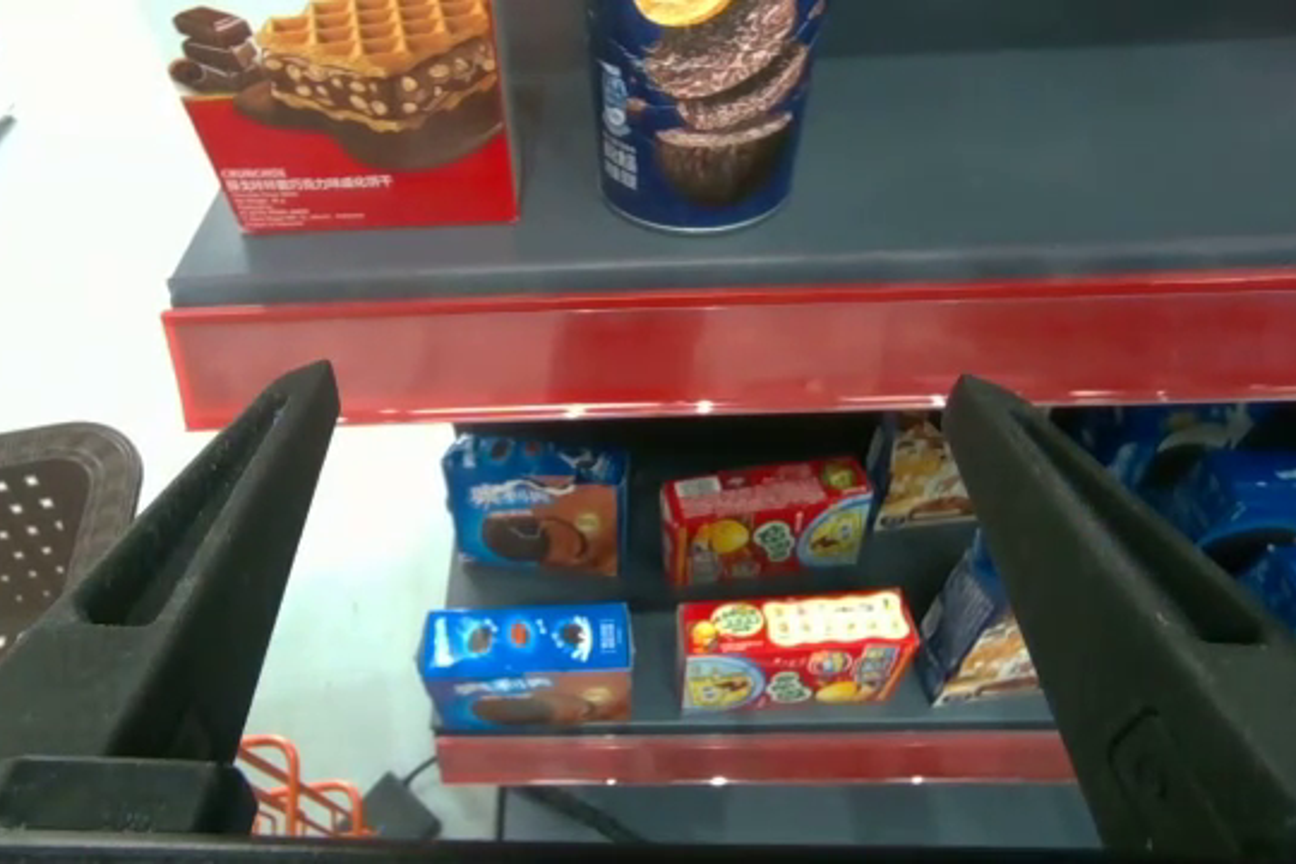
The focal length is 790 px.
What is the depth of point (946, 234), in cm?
23.3
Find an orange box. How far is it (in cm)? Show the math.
Pixel: (778, 651)
Endpoints: (679, 659), (918, 642)
Span in pixels = √((918 − 679)² + (659 − 642)²) = 240 px
Actual span ≈ 14.2 cm
Depth = focal length × actual span ÷ span in pixels = 790 × 14.2 ÷ 240 = 46.7 cm
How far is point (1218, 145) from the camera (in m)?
0.256
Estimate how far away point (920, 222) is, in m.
0.238
